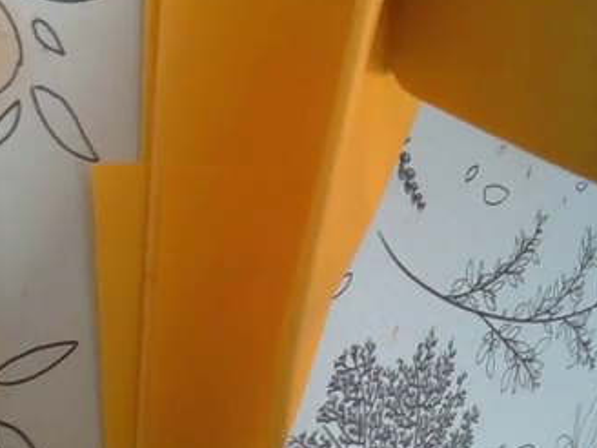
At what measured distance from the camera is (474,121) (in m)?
0.076

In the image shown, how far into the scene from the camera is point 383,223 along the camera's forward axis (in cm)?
11.7

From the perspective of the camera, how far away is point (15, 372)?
7.5 cm

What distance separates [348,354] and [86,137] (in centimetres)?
5.6

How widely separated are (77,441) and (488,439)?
94 millimetres

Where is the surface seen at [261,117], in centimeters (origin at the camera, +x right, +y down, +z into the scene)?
(-0.4, -1.2, 8.1)

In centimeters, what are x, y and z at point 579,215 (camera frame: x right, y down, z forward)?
(6.0, -0.1, 16.3)

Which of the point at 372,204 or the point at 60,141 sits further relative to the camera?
the point at 372,204

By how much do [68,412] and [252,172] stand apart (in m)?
0.035

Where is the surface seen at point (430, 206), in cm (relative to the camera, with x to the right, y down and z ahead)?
(2.2, -0.3, 12.5)

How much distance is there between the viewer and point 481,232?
13.7cm

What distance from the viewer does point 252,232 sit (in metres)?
0.081

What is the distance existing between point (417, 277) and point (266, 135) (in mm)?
53

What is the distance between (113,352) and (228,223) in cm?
2.1

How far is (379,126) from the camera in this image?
0.105 m

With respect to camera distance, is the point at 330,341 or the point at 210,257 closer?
the point at 210,257

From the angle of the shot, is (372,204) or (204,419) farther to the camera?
(372,204)

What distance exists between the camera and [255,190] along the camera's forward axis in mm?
81

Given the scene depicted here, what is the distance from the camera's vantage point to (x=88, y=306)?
0.081 meters

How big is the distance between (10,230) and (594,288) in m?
0.140

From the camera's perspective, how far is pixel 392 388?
0.122 metres
